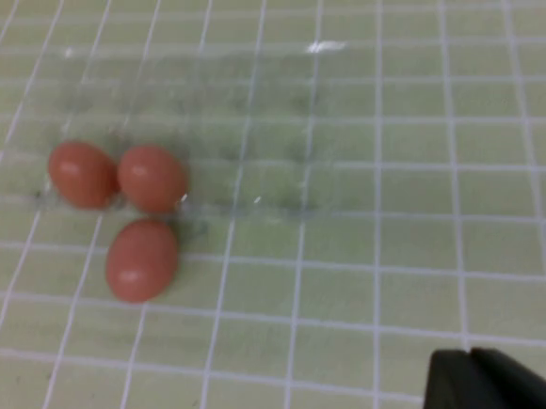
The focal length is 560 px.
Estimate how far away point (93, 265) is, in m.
0.38
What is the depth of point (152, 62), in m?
0.47
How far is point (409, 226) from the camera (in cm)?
36.1
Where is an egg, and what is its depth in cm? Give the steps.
Location: (141, 265)
Endpoints: (141, 219), (141, 302)
Size in the image = 302 - 219 = 83 px
Actual size ≈ 5.3 cm
Depth = focal length * actual size / size in the image = 560 * 5.3 / 83 = 35.8 cm
